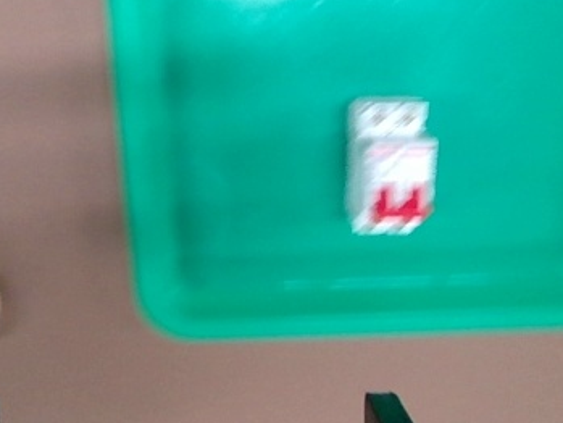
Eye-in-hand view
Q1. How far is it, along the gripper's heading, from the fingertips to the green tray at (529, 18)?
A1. Approx. 0.237 m.

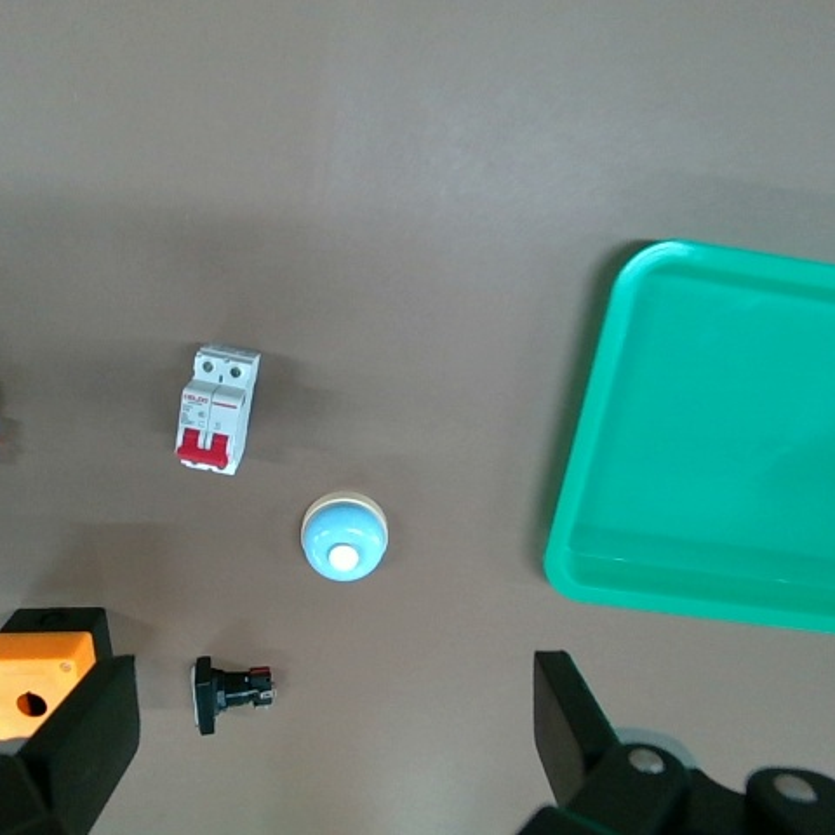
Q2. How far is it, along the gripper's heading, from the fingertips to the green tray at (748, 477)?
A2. Approx. 0.334 m.

